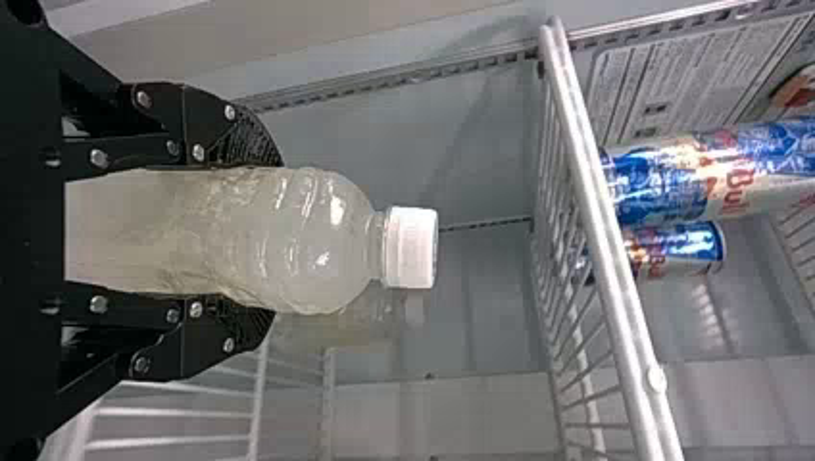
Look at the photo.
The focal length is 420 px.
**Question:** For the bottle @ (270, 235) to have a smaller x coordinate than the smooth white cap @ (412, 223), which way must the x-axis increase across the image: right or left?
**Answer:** Right.

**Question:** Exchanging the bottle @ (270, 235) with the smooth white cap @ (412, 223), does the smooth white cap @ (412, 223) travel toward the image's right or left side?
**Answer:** Left.

